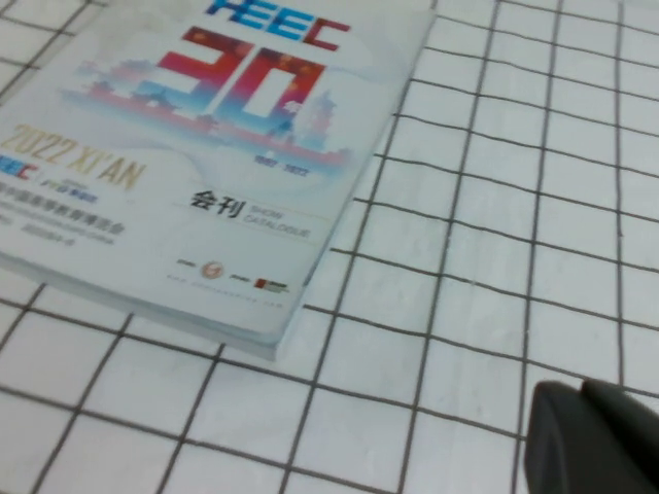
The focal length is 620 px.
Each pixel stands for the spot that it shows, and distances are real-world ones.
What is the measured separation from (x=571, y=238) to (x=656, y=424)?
0.281 metres

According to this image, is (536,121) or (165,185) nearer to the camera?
(165,185)

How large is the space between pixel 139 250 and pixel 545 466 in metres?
0.253

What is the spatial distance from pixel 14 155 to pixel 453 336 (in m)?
0.256

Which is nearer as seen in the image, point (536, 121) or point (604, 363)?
point (604, 363)

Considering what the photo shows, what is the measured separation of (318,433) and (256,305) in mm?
68

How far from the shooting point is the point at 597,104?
0.433 m

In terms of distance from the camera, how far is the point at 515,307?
12.91 inches

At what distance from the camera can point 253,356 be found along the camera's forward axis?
29.8 cm

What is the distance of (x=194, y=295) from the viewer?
30.4cm

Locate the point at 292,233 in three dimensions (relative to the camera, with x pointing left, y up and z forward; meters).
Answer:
(0.018, 0.015, 0.333)

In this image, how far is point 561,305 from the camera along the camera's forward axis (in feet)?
1.089

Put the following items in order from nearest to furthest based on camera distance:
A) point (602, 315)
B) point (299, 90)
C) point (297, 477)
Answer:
point (297, 477)
point (602, 315)
point (299, 90)

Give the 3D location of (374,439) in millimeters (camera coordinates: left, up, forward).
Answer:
(-21, -80, 279)

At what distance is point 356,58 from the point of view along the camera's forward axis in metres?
0.429

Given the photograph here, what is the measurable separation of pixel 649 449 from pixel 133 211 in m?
0.289

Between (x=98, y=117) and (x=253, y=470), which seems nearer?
(x=253, y=470)

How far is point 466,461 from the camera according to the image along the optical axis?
0.910 ft

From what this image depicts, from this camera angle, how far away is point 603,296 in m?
0.338

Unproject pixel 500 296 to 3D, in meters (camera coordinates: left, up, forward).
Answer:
(-0.092, -0.019, 0.331)

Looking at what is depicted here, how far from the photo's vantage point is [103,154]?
0.353 meters

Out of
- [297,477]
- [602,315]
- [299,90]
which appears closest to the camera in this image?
[297,477]

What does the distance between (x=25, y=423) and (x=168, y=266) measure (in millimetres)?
94
